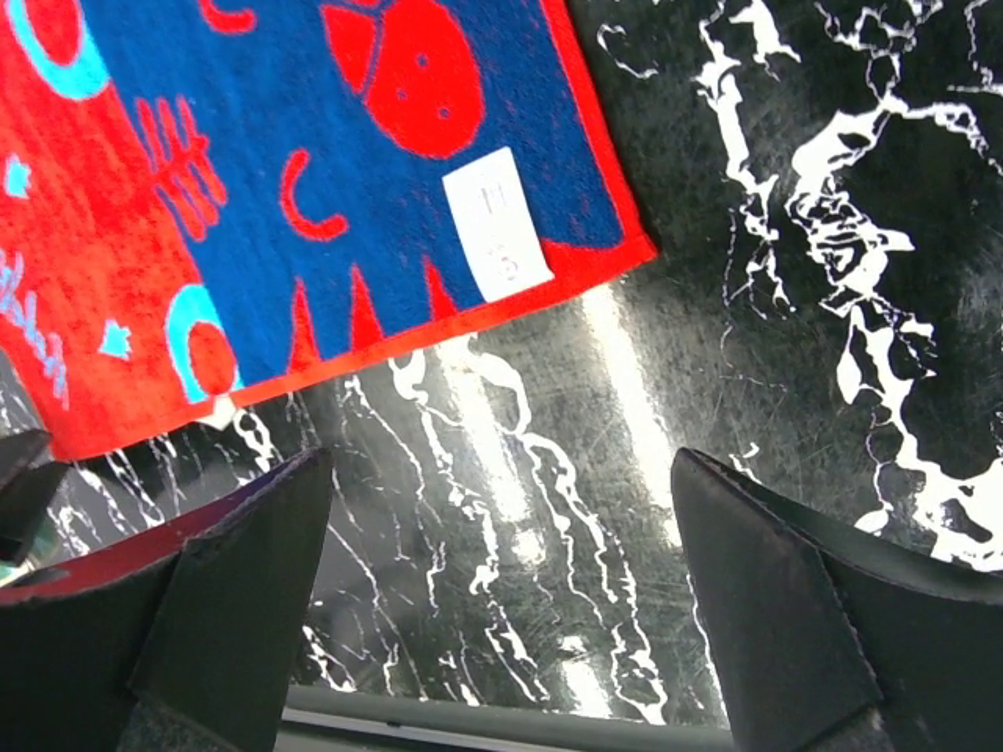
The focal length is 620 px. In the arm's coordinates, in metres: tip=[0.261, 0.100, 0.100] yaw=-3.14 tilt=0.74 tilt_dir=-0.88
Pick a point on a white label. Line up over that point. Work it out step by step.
White label: at (486, 196)
Going straight down, the gripper lands at: (629, 366)
Error right in the picture ~ -0.056 m
Error up in the picture ~ 0.059 m
Picture right, in the arm's axes = (cos(yaw), sin(yaw)) = (cos(-3.14), sin(-3.14)) = (-1.000, -0.002)
Picture up, in the arm's axes = (-sin(yaw), cos(yaw)) = (0.002, -1.000)
Move = error right * picture right + error up * picture up = -0.056 * (-1.000, -0.002) + 0.059 * (0.002, -1.000) = (0.056, -0.059) m
Goal = tip + move = (0.261, 0.100) + (0.056, -0.059) = (0.317, 0.041) m
Length of the move = sqrt(0.056**2 + (-0.059)**2) = 0.081 m
Lined up already (within 0.02 m)? 0.081 >= 0.02, so no
